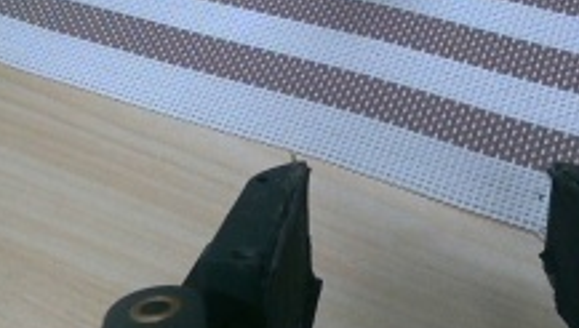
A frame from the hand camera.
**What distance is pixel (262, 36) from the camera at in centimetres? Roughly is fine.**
16

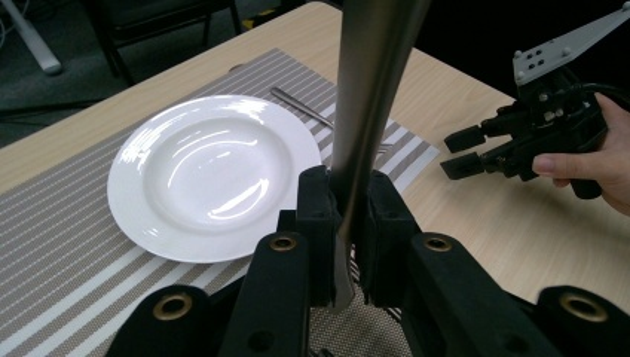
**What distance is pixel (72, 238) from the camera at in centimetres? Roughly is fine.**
31

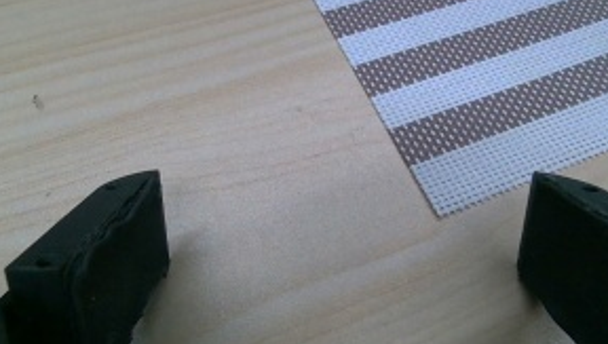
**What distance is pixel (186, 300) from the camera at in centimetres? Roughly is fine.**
10

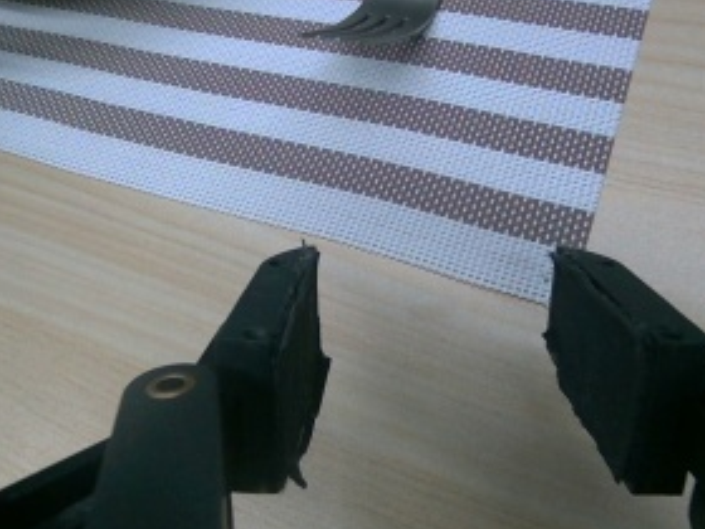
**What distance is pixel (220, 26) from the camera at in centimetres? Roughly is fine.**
18

